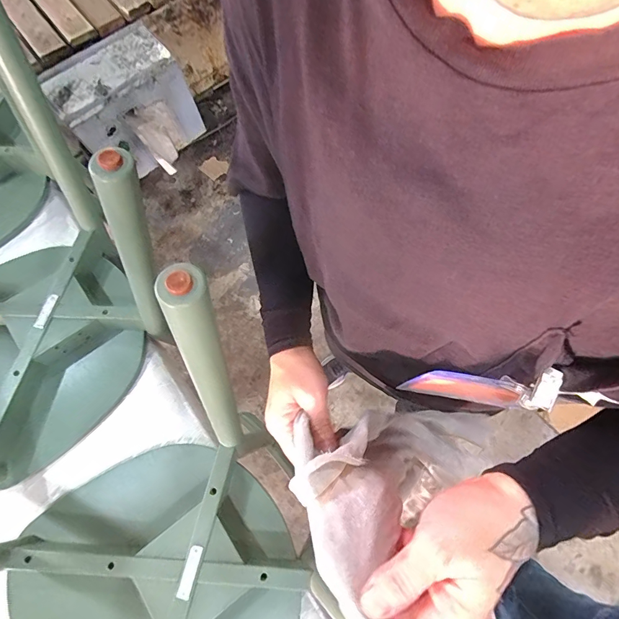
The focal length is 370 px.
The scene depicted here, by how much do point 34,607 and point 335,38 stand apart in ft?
2.562

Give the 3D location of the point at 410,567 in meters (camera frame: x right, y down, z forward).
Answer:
(0.057, 0.146, 0.208)

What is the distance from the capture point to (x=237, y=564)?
0.531 metres

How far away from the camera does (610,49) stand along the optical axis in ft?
0.418

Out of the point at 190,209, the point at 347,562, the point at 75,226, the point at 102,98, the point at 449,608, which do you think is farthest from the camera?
the point at 190,209

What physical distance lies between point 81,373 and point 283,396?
1.693ft

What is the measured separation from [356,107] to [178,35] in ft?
4.856

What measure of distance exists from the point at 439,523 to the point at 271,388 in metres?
0.197

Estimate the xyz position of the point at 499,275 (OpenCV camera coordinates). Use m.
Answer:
(0.095, -0.017, 0.184)

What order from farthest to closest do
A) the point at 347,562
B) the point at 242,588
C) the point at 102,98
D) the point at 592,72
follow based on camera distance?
the point at 102,98, the point at 242,588, the point at 347,562, the point at 592,72

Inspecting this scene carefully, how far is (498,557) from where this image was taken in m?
0.202

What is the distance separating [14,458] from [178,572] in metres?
0.365

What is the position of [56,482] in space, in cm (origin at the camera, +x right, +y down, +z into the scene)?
(-43.6, 29.7, 63.2)

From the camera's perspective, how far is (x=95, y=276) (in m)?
0.730

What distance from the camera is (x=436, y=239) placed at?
194mm

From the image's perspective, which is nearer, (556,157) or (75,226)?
(556,157)

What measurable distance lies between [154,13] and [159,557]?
1.547 metres

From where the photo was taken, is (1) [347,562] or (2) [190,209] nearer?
(1) [347,562]

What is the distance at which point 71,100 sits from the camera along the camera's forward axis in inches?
43.54

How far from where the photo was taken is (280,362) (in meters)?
0.370

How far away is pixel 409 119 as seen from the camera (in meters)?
0.181

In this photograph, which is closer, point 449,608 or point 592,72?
point 592,72

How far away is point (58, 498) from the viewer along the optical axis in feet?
2.031
